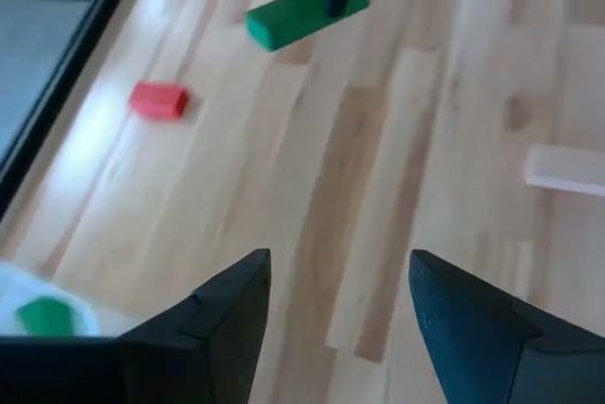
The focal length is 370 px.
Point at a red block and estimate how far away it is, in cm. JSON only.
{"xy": [159, 99], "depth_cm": 37.4}
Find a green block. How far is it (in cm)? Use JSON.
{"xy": [281, 21], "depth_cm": 19.7}
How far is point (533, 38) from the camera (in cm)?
32.6
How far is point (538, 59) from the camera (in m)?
0.318
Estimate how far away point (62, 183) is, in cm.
38.1
